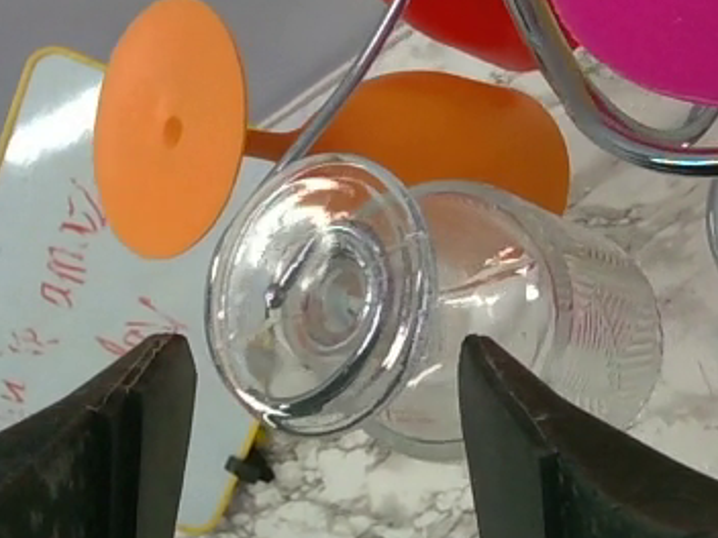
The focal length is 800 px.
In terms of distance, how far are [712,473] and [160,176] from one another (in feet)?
1.12

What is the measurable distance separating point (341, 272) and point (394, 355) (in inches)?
0.81

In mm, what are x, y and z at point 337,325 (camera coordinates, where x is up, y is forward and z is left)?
(-11, 160, 4)

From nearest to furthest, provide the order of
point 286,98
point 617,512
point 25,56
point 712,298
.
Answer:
point 617,512, point 712,298, point 25,56, point 286,98

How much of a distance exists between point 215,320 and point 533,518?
0.334ft

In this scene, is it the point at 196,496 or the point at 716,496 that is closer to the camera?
the point at 716,496

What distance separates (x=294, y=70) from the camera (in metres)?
0.74

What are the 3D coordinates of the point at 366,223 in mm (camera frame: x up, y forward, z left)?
(9, 160, -1)

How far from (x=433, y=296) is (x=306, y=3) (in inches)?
21.53

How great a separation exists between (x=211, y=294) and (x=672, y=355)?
0.35 meters

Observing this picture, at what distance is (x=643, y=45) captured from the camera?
0.336 ft

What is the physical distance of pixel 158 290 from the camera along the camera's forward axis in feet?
2.17

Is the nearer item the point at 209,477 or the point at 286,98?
the point at 209,477

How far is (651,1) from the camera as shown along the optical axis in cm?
10.4

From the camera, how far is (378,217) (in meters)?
0.16

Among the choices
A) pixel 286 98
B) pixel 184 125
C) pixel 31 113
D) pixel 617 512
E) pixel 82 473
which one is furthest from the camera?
pixel 286 98

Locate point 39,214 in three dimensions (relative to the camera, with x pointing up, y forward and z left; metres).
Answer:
(0.044, 0.646, 0.260)

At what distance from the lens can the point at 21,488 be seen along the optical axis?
7.9cm

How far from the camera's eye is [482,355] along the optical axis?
0.13 m

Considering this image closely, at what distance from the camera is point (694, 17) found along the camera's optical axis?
0.10 metres

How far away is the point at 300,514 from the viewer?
2.153 feet
